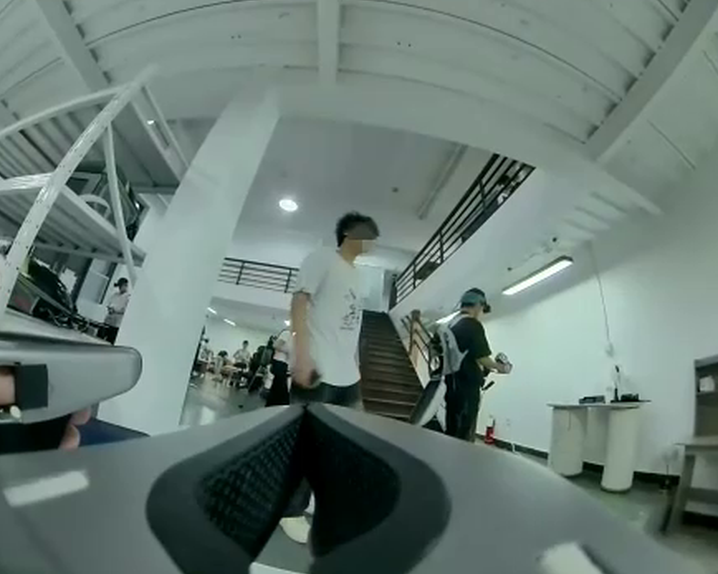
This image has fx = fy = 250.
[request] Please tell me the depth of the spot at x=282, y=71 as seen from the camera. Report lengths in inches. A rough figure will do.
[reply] Its depth is about 51 inches.
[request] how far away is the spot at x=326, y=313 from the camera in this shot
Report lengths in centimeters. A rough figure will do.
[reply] 128 centimeters from the camera.
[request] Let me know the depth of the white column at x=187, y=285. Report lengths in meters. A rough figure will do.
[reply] I'd say 0.84 meters.
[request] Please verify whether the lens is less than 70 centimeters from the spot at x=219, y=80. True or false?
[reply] False
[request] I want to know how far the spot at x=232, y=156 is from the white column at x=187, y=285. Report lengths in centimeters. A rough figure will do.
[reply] 64 centimeters
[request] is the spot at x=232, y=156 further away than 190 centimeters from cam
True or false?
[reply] False
